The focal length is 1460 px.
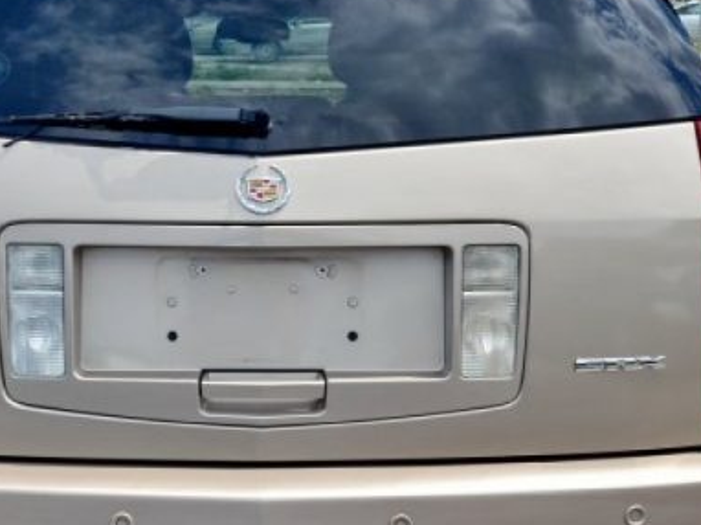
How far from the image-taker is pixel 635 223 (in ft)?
8.93

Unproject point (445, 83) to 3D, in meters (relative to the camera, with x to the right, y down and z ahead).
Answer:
(0.17, -0.33, 2.69)

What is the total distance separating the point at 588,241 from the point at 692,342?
0.29 m

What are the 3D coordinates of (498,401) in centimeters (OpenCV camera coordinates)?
(27, 25, 270)

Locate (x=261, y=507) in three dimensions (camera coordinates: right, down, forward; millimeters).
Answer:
(-158, 433, 2584)

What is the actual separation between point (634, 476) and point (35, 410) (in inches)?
43.3

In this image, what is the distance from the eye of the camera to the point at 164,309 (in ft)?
8.64

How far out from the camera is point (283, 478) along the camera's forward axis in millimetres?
2632

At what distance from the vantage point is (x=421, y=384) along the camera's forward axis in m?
2.68

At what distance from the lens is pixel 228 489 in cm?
260

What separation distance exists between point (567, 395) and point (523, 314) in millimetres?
171

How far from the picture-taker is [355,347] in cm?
267

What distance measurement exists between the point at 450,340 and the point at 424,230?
8.2 inches

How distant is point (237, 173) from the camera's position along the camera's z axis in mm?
2594

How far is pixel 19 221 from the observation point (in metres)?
2.59

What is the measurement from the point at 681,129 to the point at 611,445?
23.8 inches

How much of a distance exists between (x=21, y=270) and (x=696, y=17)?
126 feet

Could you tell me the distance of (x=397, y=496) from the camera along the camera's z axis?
263 cm
